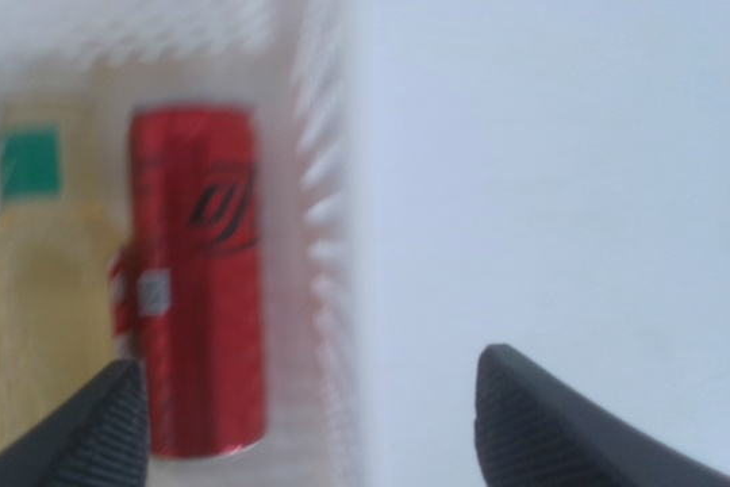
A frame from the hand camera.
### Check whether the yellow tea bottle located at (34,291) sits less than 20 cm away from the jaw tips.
yep

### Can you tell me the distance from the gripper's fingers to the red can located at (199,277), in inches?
4.8 in

